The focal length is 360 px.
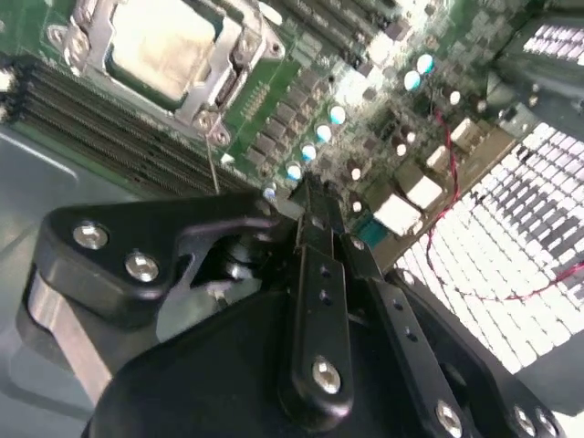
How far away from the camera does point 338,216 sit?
0.138 metres

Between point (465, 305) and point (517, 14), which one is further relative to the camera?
point (517, 14)

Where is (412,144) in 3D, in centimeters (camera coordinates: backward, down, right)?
(-20.7, -4.2, 7.0)

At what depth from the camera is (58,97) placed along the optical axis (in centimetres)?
19.2

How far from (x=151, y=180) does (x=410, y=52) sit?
161mm

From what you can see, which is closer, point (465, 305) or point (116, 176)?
point (465, 305)

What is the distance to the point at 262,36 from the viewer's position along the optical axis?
17.8cm

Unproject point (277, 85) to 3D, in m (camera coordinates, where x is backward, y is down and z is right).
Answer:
(-0.191, -0.070, -0.007)

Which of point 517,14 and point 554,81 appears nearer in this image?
point 554,81

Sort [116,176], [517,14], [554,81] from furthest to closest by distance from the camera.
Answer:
[116,176] → [517,14] → [554,81]

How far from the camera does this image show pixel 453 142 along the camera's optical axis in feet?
0.635

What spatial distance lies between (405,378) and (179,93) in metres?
0.170

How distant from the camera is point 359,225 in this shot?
23.5 cm

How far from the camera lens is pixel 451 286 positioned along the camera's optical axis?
16.3 cm

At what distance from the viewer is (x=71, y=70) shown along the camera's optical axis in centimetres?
18.7

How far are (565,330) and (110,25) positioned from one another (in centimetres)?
22.2

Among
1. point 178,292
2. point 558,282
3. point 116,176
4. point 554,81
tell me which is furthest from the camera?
point 116,176

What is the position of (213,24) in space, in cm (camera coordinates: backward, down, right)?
(-17.0, -9.2, -3.7)

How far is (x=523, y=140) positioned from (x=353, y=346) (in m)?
0.144

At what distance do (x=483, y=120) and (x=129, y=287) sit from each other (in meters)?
0.196

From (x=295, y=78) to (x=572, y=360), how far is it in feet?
0.538

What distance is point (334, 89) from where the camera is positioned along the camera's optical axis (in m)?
0.193

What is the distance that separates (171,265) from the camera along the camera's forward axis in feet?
0.241
